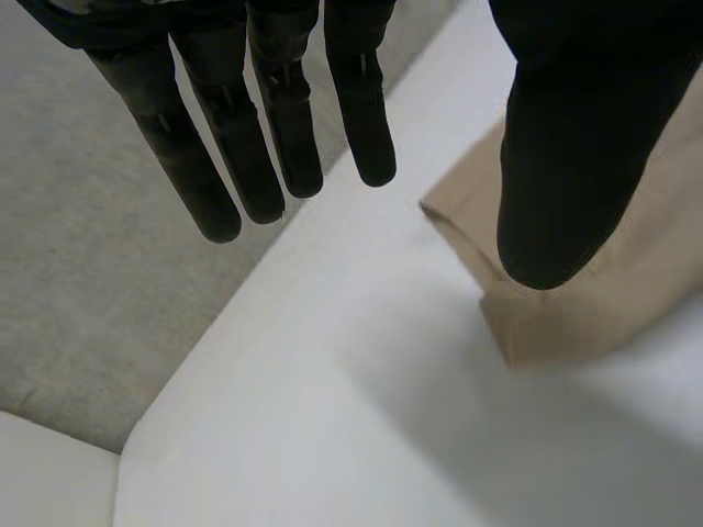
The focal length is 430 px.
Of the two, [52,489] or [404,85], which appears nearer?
[52,489]

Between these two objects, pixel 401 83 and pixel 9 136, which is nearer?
pixel 9 136

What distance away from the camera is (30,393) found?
0.558 metres

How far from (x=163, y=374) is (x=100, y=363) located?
82 mm

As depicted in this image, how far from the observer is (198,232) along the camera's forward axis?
598 mm

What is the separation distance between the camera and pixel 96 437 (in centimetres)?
60.1

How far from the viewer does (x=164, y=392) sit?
601mm

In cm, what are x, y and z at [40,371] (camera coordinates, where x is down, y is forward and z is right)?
(13.6, 55.7, -40.7)

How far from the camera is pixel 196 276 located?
60.9 cm

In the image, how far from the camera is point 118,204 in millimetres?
550

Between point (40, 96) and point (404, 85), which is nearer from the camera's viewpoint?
point (40, 96)

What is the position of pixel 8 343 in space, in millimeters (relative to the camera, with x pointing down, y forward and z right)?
(95, 536, -432)

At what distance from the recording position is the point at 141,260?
575mm

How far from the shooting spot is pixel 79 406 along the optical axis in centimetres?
58.5

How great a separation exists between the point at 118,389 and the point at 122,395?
0.012 metres

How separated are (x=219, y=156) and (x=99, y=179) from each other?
0.150 m

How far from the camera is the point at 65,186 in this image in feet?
1.713

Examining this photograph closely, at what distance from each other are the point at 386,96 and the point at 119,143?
1.266 ft

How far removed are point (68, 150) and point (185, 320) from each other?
0.852ft

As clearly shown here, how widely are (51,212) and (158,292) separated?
160 mm

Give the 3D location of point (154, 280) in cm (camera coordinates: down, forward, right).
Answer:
(1.8, 58.8, -27.1)
